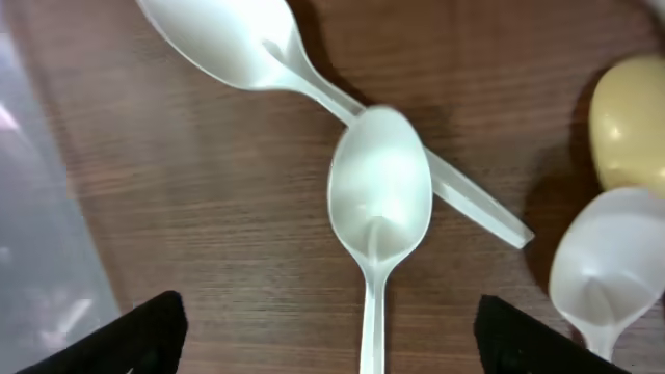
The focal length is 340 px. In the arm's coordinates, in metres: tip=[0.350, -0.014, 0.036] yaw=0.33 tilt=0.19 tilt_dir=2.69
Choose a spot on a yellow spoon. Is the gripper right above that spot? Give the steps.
Yellow spoon: at (628, 104)
Going straight down, the gripper lands at: (342, 250)
Offset right in the picture ≈ 0.089 m
Offset up in the picture ≈ 0.055 m
Picture right, in the arm's axes = (cos(yaw), sin(yaw)) = (cos(0.33), sin(0.33)) = (0.946, 0.324)
Picture up, in the arm's axes = (-sin(yaw), cos(yaw)) = (-0.324, 0.946)
Move = offset right × picture right + offset up × picture up = 0.089 × (0.946, 0.324) + 0.055 × (-0.324, 0.946) = (0.066, 0.081) m
Target = tip + move = (0.350, -0.014) + (0.066, 0.081) = (0.416, 0.067) m
Length of the move = √(0.066² + 0.081²) = 0.104 m
Lined up (within 0.02 m)? 0.104 ≥ 0.02, so no
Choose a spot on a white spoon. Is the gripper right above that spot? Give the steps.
White spoon: at (379, 197)
Going straight down, the gripper lands at: (342, 250)
Offset right in the picture ≈ 0.013 m
Offset up in the picture ≈ 0.023 m
Picture right, in the arm's axes = (cos(yaw), sin(yaw)) = (cos(0.33), sin(0.33)) = (0.946, 0.324)
Picture up, in the arm's axes = (-sin(yaw), cos(yaw)) = (-0.324, 0.946)
Move = offset right × picture right + offset up × picture up = 0.013 × (0.946, 0.324) + 0.023 × (-0.324, 0.946) = (0.005, 0.026) m
Target = tip + move = (0.350, -0.014) + (0.005, 0.026) = (0.355, 0.012) m
Length of the move = √(0.005² + 0.026²) = 0.026 m
Lined up (within 0.02 m)? 0.026 ≥ 0.02, so no
